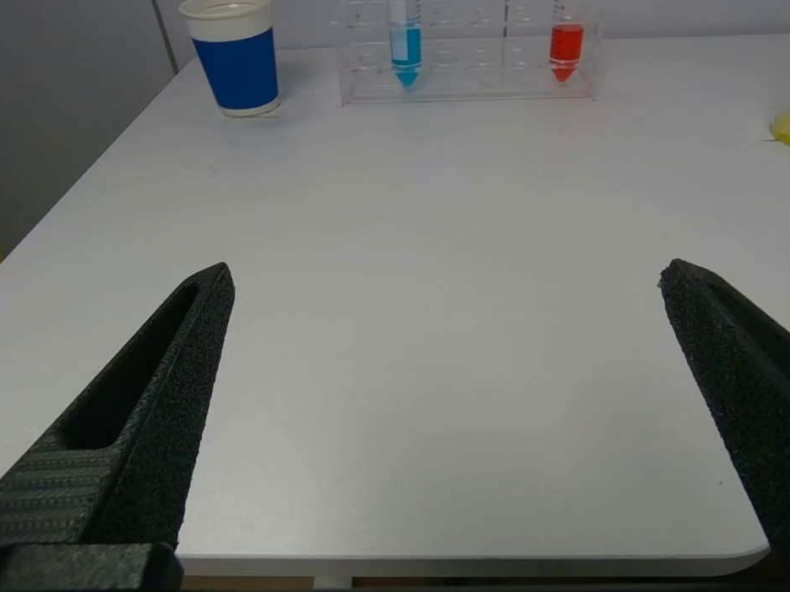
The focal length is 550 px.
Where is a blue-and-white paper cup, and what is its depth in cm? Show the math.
Location: (231, 20)
Opposite edges: (200, 57), (274, 51)
Size in pixels = √((274 − 200)² + (57 − 51)²) = 74 px
True size ≈ 6.5 cm
Depth = focal length × true size ÷ size in pixels = 550 × 6.5 ÷ 74 = 48.3 cm
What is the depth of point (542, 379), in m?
0.270
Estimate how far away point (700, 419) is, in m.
0.247
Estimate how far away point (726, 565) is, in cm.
20.6
